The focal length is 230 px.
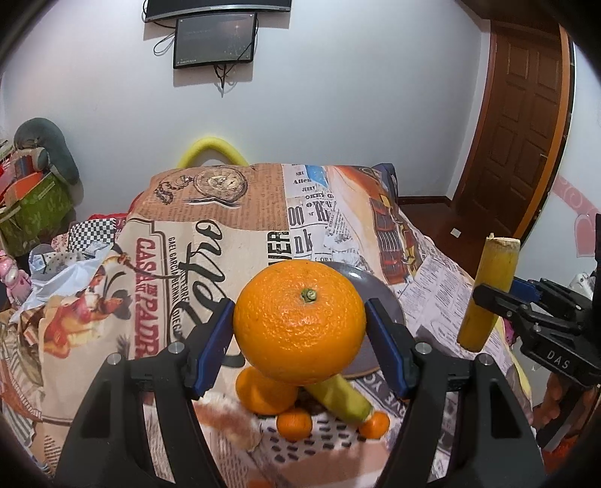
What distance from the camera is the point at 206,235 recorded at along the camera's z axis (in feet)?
1.244

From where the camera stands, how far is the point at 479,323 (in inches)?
5.58

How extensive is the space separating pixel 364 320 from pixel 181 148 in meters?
1.297

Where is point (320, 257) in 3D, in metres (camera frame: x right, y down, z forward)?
(0.035, 0.027, 0.402)

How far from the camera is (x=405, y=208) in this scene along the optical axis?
5.909ft

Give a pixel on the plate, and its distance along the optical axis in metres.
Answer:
(379, 289), 0.337 metres

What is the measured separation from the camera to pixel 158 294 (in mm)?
294

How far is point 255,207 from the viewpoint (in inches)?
19.20

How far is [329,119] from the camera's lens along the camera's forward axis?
1.223 meters

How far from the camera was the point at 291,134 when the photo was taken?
1223 millimetres

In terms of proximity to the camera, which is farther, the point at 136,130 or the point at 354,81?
the point at 354,81

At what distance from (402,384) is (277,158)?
1.355m

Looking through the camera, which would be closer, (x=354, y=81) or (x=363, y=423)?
(x=363, y=423)

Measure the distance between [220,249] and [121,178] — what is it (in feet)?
3.835

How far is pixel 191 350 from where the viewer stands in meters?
0.071

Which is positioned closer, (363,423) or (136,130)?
(363,423)

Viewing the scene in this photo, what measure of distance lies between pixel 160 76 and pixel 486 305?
4.532 feet

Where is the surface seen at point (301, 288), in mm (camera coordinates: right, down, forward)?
(0, 20, 100)
